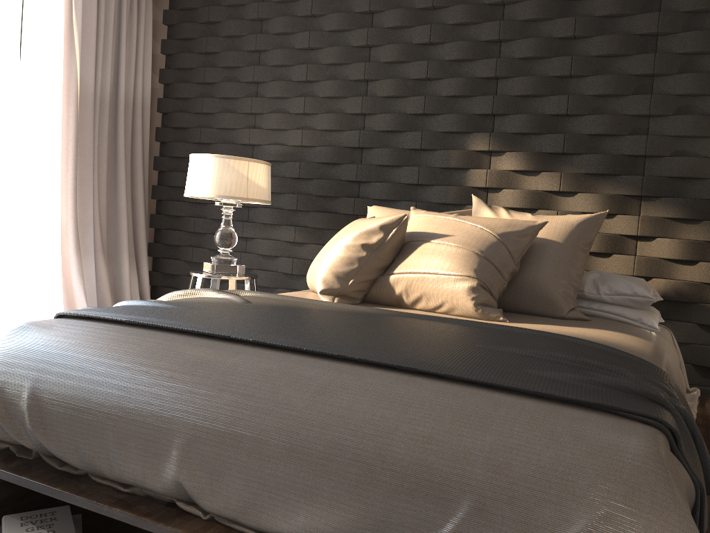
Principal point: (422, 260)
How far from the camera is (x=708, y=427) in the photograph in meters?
2.38

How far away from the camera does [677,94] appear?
2.97 metres

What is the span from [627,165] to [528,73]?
721mm

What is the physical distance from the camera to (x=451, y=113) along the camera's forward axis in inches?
135

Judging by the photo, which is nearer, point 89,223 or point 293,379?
point 293,379

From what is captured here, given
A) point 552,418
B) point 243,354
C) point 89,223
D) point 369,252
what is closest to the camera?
point 552,418

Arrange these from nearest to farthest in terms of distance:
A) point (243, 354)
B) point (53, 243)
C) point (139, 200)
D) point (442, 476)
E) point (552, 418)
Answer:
1. point (442, 476)
2. point (552, 418)
3. point (243, 354)
4. point (53, 243)
5. point (139, 200)

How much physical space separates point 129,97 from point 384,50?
1.82 metres

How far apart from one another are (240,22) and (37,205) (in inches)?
65.1

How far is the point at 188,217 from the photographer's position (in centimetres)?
411

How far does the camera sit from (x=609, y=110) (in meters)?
3.10

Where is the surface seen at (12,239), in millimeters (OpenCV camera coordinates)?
(-2265, -114, 3375)

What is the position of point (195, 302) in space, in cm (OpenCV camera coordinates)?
(-76, 14, 203)

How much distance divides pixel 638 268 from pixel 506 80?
1.22 metres

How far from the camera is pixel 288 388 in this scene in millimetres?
1345

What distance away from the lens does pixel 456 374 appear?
137 cm

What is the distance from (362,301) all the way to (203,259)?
2.01 m

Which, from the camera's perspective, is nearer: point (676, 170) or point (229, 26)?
point (676, 170)

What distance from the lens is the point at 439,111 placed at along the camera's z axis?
343cm

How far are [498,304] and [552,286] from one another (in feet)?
0.76

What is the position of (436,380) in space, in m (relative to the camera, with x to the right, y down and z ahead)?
(0.03, 0.27, 1.38)

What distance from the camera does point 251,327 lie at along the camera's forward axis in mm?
1668

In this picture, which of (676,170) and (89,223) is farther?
(89,223)
